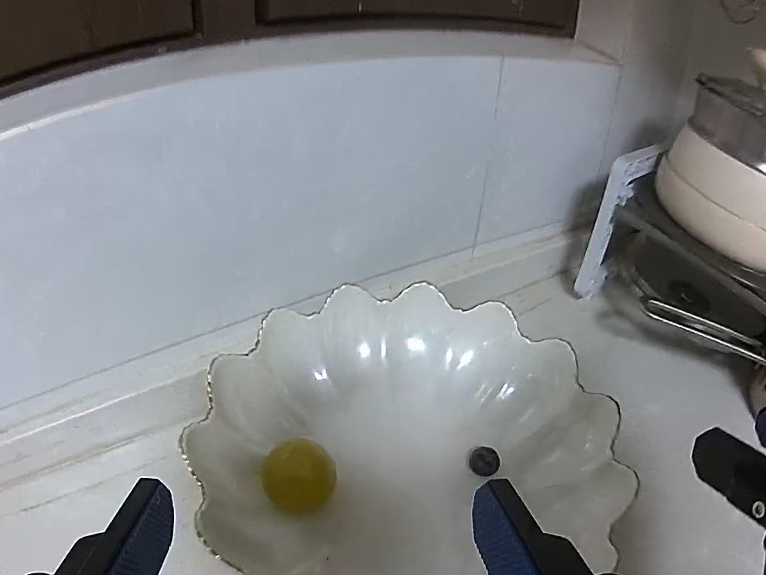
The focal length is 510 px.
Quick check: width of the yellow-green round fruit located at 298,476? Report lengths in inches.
Roughly 2 in.
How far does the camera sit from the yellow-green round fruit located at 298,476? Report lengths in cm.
Roughly 30 cm.
